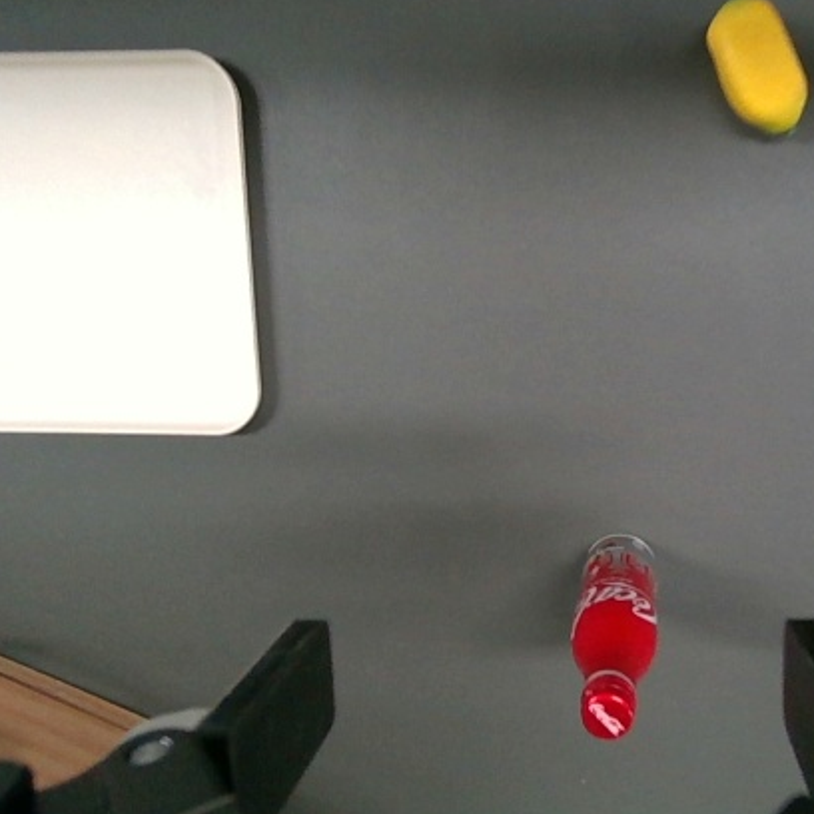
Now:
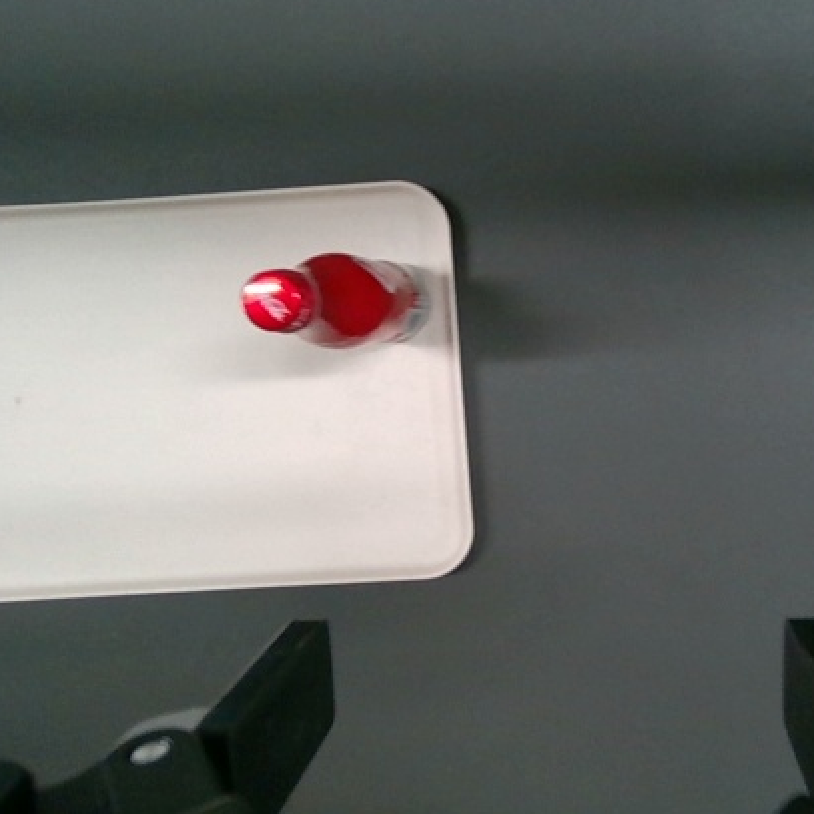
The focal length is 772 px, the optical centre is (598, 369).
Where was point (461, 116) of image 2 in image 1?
out of view
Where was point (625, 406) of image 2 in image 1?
[404, 285]
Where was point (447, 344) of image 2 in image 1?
[237, 216]
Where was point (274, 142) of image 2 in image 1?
[77, 8]
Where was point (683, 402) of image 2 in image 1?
[459, 284]
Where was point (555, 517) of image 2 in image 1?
[338, 388]
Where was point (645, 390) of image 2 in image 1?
[424, 270]
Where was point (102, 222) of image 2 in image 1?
out of view
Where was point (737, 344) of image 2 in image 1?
[513, 231]
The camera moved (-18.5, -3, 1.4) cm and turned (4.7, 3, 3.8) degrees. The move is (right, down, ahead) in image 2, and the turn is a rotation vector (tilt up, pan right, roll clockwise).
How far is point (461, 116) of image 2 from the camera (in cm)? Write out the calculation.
In image 1: out of view, so can't triangulate
Depth by eye ≈ 50.8 cm
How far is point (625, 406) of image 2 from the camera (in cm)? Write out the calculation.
In image 1: (404, 285)
Lens distortion: small
With the camera's turn undone = (404, 285) rotated by (-4.7, -3, -3.8) degrees = (358, 362)
Disparity in x = 358 - 625 = -267 px
Pixels from centre = 358 - 598 = -240 px
Depth = (focal length · move right - pixels from centre · move ahead) / disparity = (772 · (-18.5) - (-240) · 1.4) / (-267) = (-14282 - (-336)) / (-267) = -13946 / (-267) = 52.2 cm
